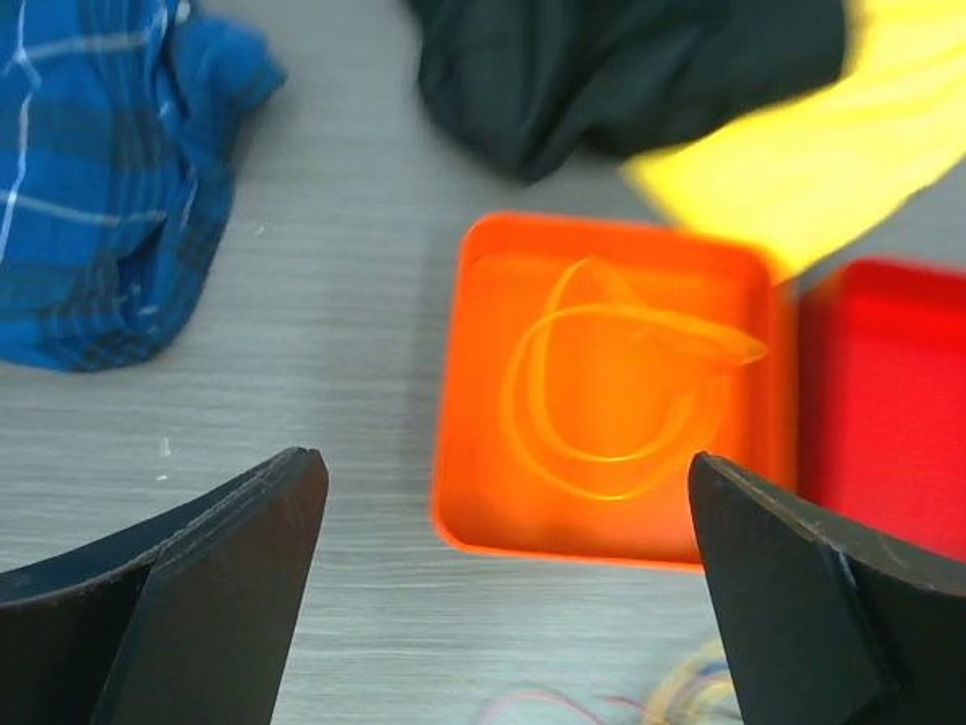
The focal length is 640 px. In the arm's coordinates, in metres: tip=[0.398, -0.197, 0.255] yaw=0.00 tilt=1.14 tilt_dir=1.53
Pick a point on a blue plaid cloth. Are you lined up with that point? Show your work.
Blue plaid cloth: at (127, 96)
Going straight down, the gripper lands at: (477, 524)
Offset right in the picture ≈ -0.212 m
Offset up in the picture ≈ 0.247 m
Picture right, in the arm's axes = (cos(yaw), sin(yaw)) = (cos(0.00), sin(0.00)) = (1.000, 0.000)
Picture up, in the arm's axes = (-sin(yaw), cos(yaw)) = (0.000, 1.000)
Move = offset right × picture right + offset up × picture up = -0.212 × (1.000, 0.000) + 0.247 × (0.000, 1.000) = (-0.212, 0.247) m
New position = tip + move = (0.398, -0.197) + (-0.212, 0.247) = (0.186, 0.050) m
Distance to move = √((-0.212)² + 0.247²) = 0.326 m
Lined up (within 0.02 m)? 0.326 ≥ 0.02, so no
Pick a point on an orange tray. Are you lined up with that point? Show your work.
Orange tray: at (618, 349)
Going straight down, the gripper lands at: (477, 524)
Offset right in the picture ≈ 0.086 m
Offset up in the picture ≈ 0.106 m
Picture right, in the arm's axes = (cos(yaw), sin(yaw)) = (cos(0.00), sin(0.00)) = (1.000, 0.000)
Picture up, in the arm's axes = (-sin(yaw), cos(yaw)) = (0.000, 1.000)
Move = offset right × picture right + offset up × picture up = 0.086 × (1.000, 0.000) + 0.106 × (0.000, 1.000) = (0.086, 0.106) m
New position = tip + move = (0.398, -0.197) + (0.086, 0.106) = (0.484, -0.091) m
Distance to move = √(0.086² + 0.106²) = 0.136 m
Lined up (within 0.02 m)? 0.136 ≥ 0.02, so no
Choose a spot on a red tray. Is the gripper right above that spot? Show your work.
Red tray: at (916, 356)
Going straight down, the gripper lands at: (477, 524)
Offset right in the picture ≈ 0.281 m
Offset up in the picture ≈ 0.105 m
Picture right, in the arm's axes = (cos(yaw), sin(yaw)) = (cos(0.00), sin(0.00)) = (1.000, 0.000)
Picture up, in the arm's axes = (-sin(yaw), cos(yaw)) = (0.000, 1.000)
Move = offset right × picture right + offset up × picture up = 0.281 × (1.000, 0.000) + 0.105 × (0.000, 1.000) = (0.281, 0.105) m
New position = tip + move = (0.398, -0.197) + (0.281, 0.105) = (0.679, -0.092) m
Distance to move = √(0.281² + 0.105²) = 0.300 m
Lined up (within 0.02 m)? 0.300 ≥ 0.02, so no
